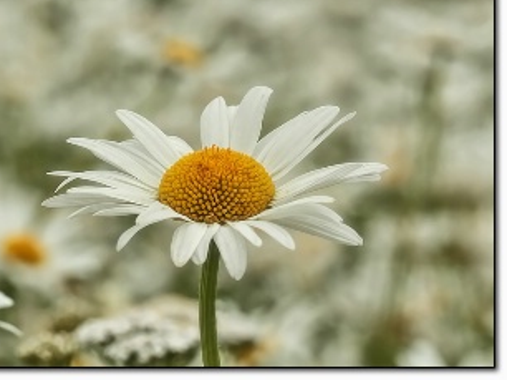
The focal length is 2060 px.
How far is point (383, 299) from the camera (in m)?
0.575
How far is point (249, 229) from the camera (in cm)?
32.3
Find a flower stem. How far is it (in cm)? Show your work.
Location: (209, 307)
Edge pixels: (209, 365), (211, 243)
Size in the image = √((211 - 209)² + (365 - 243)²) = 122 px
Real size ≈ 1.9 cm
Depth = focal length × real size / size in the image = 2060 × 1.9 / 122 = 32.1 cm
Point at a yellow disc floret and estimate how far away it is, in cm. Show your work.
Location: (216, 186)
Edge pixels: (159, 186), (274, 188)
Size in the image = √((274 - 159)² + (188 - 186)²) = 115 px
Real size ≈ 1.9 cm
Depth = focal length × real size / size in the image = 2060 × 1.9 / 115 = 34.0 cm
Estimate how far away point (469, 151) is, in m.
0.563
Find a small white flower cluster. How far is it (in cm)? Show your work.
Location: (141, 339)
Edge pixels: (77, 334), (197, 342)
Size in the image = √((197 - 77)² + (342 - 334)²) = 120 px
Real size ≈ 2.4 cm
Depth = focal length × real size / size in the image = 2060 × 2.4 / 120 = 41.2 cm
